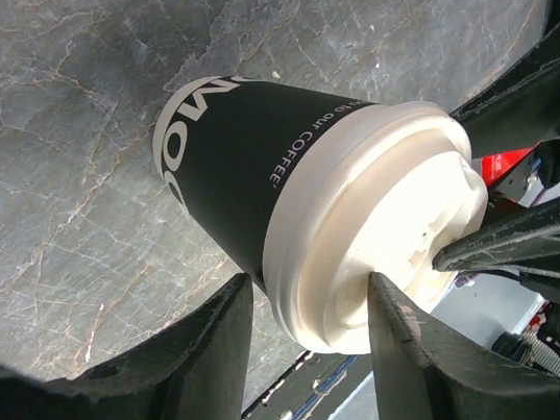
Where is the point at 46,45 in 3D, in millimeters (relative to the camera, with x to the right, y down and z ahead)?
(-80, -57, 163)

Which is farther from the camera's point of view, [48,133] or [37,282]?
[37,282]

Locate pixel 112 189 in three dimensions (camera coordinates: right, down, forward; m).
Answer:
(-0.071, -0.009, 0.199)

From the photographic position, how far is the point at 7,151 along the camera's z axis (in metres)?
0.17

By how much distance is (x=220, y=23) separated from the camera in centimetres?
20.0

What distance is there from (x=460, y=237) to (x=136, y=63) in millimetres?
142

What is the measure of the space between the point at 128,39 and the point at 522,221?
0.16 metres

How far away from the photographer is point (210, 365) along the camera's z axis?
3.40 inches

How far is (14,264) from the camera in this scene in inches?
7.34

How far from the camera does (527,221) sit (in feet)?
0.46

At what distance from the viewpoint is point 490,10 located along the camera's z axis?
333mm

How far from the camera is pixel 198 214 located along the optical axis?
0.17m

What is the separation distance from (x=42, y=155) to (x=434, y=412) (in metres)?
0.17

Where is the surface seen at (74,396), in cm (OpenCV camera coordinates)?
(-1.9, 1.7, 4.3)

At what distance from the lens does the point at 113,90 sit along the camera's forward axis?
183 millimetres

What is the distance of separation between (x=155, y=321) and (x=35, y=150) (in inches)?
4.43

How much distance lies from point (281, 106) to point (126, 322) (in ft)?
0.48

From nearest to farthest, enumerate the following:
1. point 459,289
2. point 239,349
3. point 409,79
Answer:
point 239,349 → point 409,79 → point 459,289

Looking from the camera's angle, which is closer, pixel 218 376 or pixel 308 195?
pixel 218 376

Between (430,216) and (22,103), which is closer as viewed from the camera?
(430,216)

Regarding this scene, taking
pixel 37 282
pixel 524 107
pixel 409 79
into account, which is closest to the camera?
pixel 524 107

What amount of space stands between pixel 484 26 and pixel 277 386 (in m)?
0.32

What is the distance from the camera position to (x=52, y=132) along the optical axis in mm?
175
